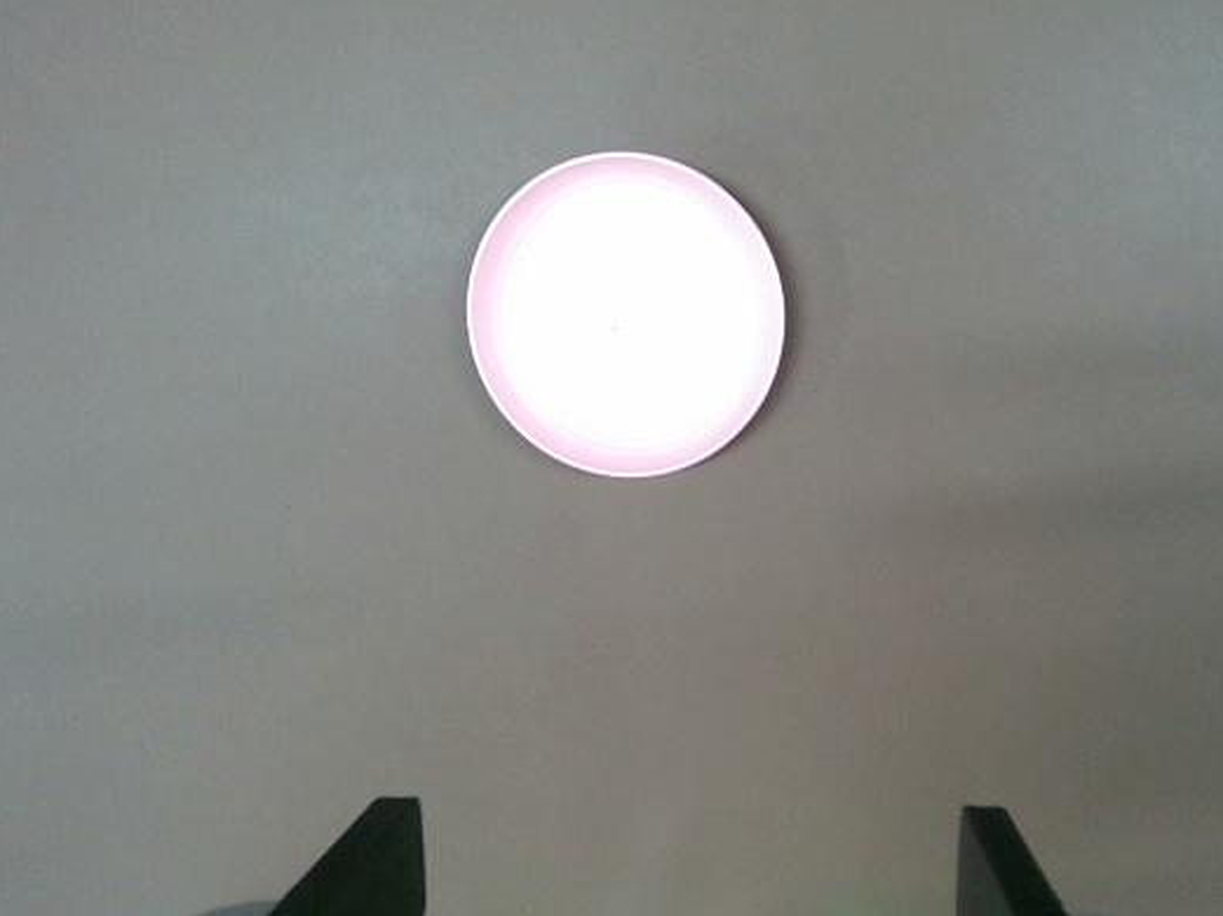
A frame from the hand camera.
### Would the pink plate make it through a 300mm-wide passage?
Yes.

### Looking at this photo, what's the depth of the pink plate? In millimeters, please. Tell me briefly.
In camera coordinates, the pink plate has a depth of 579mm.

